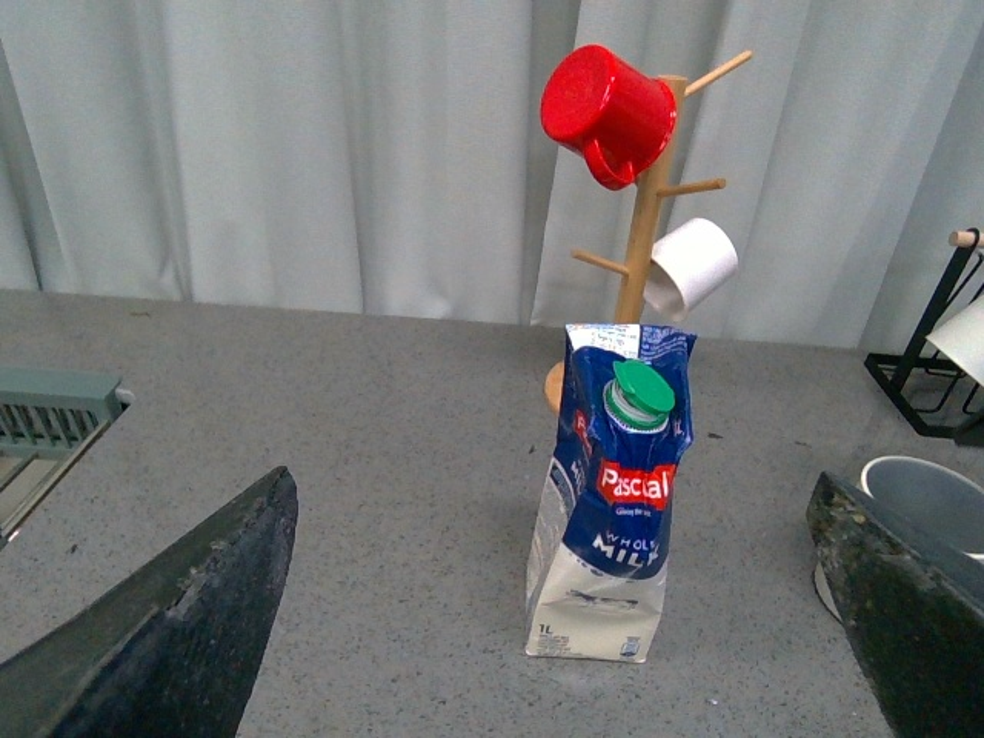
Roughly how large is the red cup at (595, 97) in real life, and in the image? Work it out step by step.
Real size: about 9.3 cm
Edges: (559, 64), (658, 157)
Size in pixels = sqrt((658 - 559)^2 + (157 - 64)^2) = 136 px
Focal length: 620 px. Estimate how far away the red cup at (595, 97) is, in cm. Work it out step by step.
Depth = focal length * real size / size in pixels = 620 * 9.3 / 136 = 42.4 cm
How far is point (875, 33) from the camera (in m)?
0.539
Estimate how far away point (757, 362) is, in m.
0.683
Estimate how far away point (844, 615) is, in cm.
9.0
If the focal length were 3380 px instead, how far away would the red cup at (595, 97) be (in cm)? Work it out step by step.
Depth = focal length * real size / size in pixels = 3380 * 9.3 / 136 = 231.1 cm
